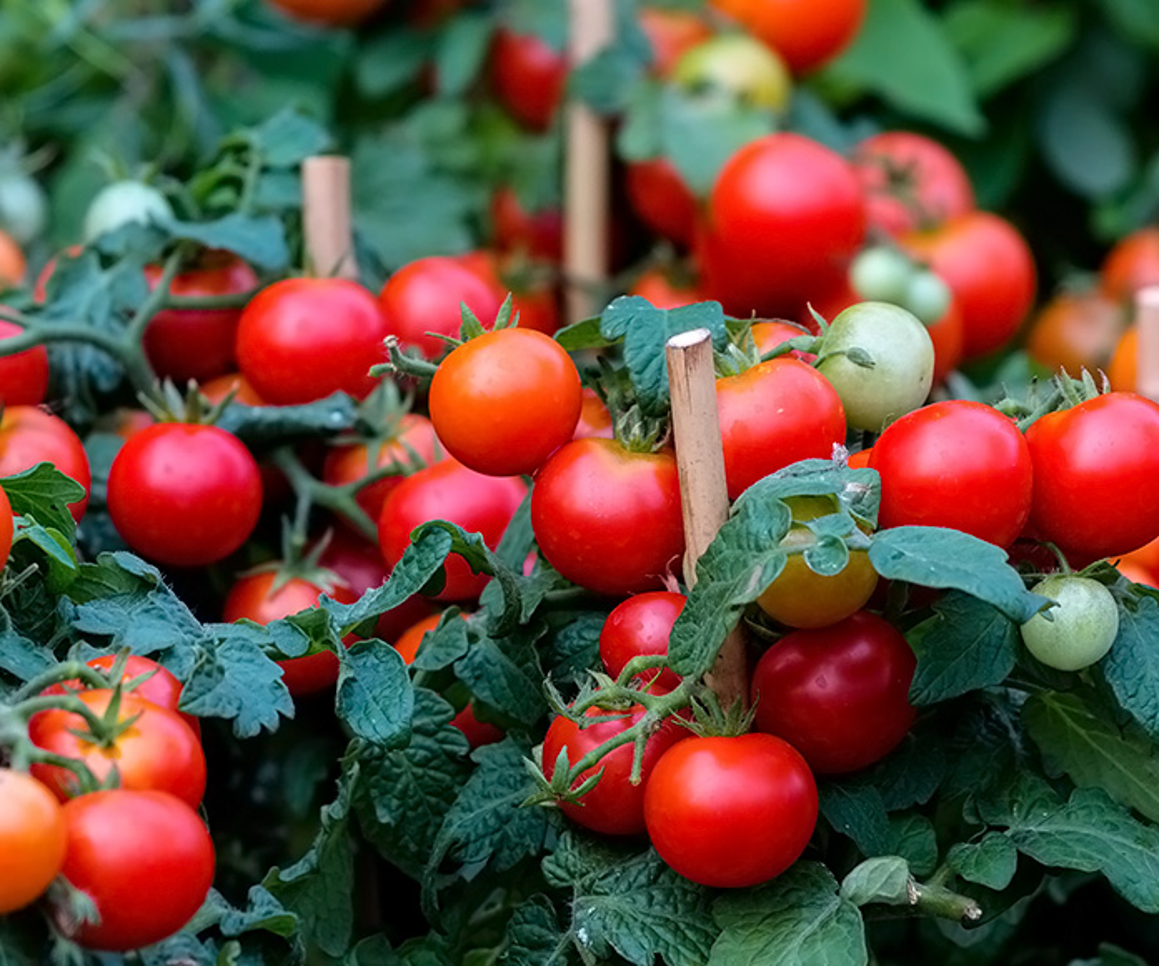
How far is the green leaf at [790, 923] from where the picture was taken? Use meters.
About 0.446 m
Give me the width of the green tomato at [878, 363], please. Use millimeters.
About 28 mm
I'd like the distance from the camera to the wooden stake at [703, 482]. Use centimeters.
About 45.4 cm
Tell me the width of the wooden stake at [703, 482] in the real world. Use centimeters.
About 0.9 cm
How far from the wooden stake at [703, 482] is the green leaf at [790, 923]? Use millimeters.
About 93 mm
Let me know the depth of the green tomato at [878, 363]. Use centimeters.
About 48.4 cm
